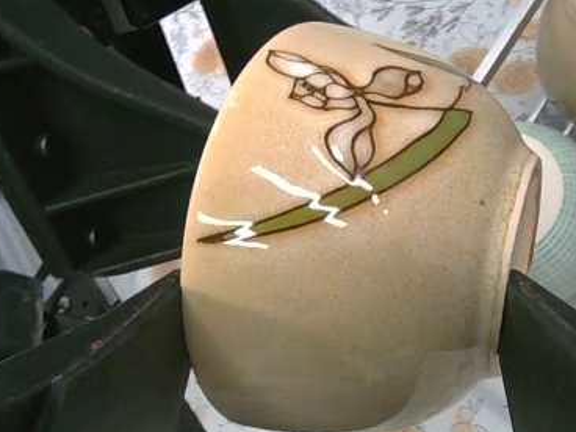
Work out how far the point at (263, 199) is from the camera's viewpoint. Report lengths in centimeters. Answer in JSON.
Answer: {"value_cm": 12.7}
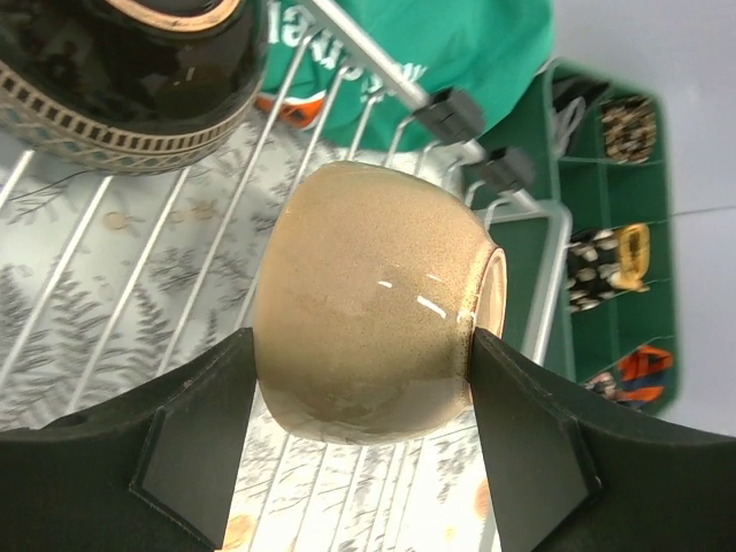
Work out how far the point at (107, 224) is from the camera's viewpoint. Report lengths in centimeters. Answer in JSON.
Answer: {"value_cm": 20.5}
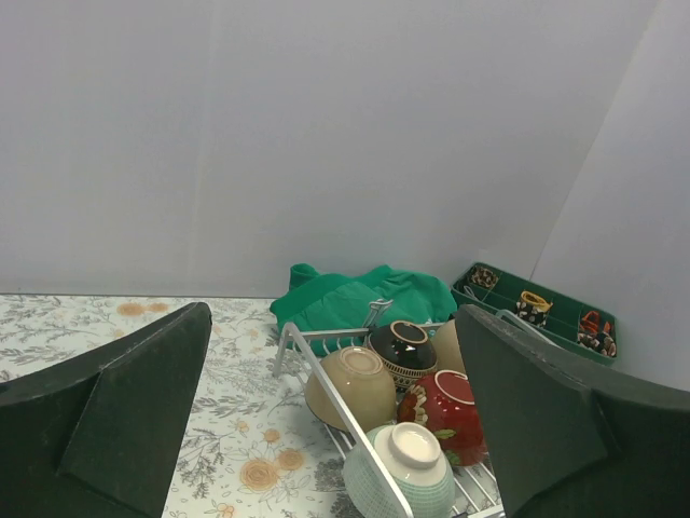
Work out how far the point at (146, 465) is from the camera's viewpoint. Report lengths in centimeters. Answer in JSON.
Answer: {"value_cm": 10.2}
